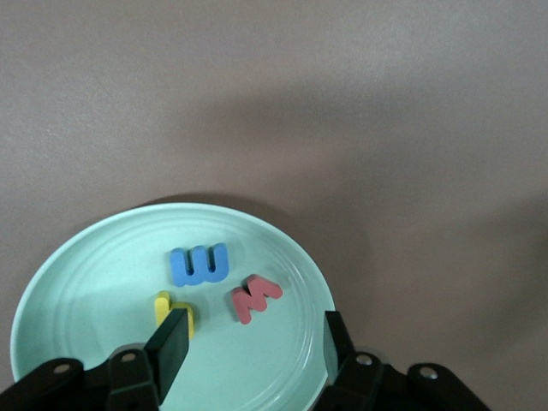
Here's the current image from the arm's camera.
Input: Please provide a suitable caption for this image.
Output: A black gripper reaches over a mint-green plate holding colourful letter-shaped pieces.
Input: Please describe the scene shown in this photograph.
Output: A pale mint-green plate rests on a plain greyish-brown surface and holds three letter-like pieces coloured blue, red and yellow. The black jaws of a gripper extend into view from the bottom edge, and one of them partly covers the yellow piece. Soft shadows fall across the surface.
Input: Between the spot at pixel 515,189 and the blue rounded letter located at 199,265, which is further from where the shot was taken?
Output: the spot at pixel 515,189
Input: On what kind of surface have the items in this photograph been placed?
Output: The items are on a plain, smooth, greyish-brown surface.
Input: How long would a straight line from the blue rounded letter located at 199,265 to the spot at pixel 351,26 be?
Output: approximately 17.8cm
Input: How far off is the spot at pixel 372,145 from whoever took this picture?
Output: approximately 22.7cm
